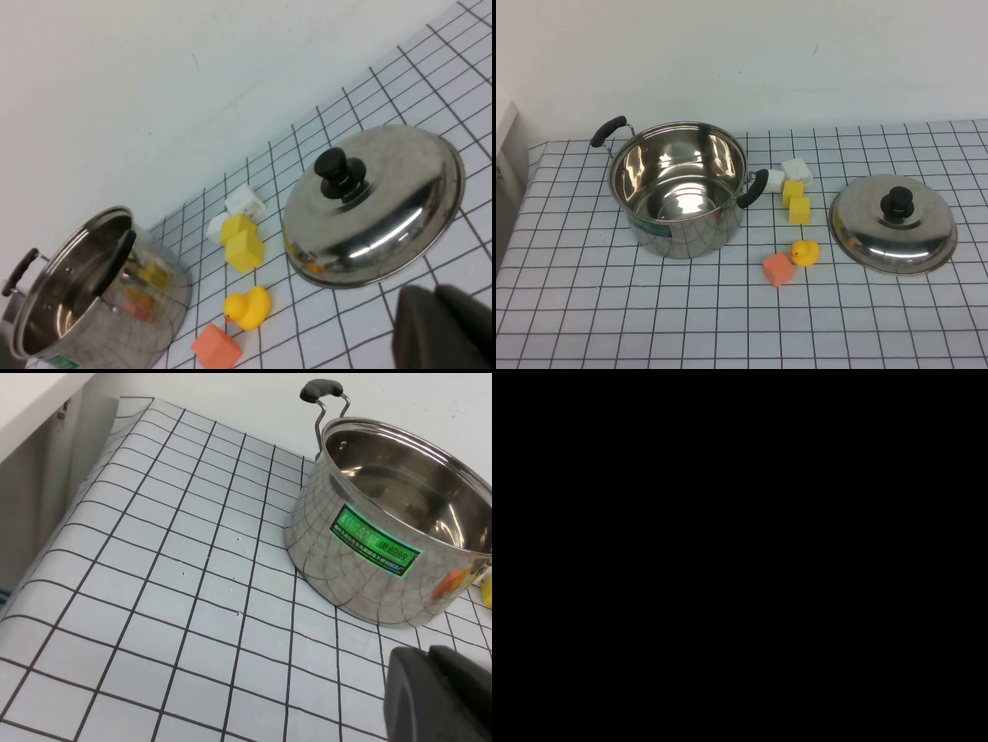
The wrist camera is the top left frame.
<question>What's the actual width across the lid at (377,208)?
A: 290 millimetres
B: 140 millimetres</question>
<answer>B</answer>
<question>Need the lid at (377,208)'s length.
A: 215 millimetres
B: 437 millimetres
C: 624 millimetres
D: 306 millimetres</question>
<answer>A</answer>
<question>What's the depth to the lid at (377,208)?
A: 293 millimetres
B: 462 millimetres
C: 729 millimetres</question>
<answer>B</answer>
